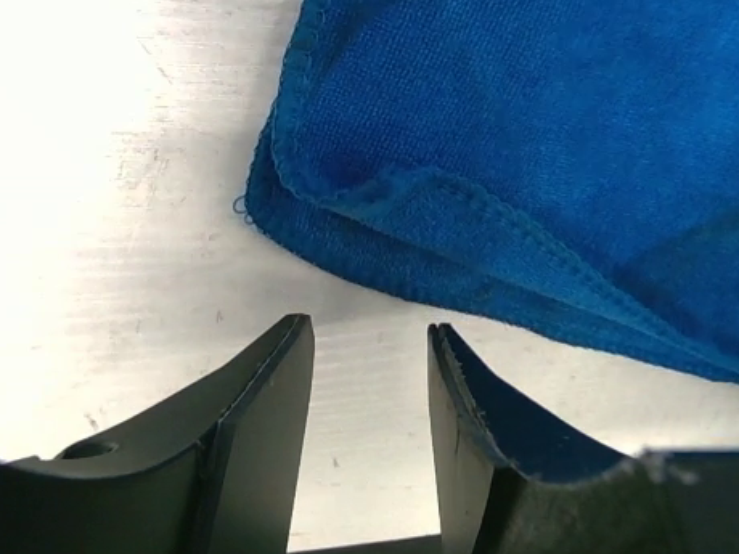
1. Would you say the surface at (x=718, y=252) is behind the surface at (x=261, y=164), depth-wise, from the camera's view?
yes
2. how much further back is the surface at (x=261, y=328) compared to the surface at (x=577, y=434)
0.087 metres
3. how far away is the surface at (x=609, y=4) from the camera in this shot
0.137 metres
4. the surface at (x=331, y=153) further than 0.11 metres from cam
yes
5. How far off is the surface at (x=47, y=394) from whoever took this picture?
0.166 metres
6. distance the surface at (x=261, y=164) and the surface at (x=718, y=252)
0.135 metres
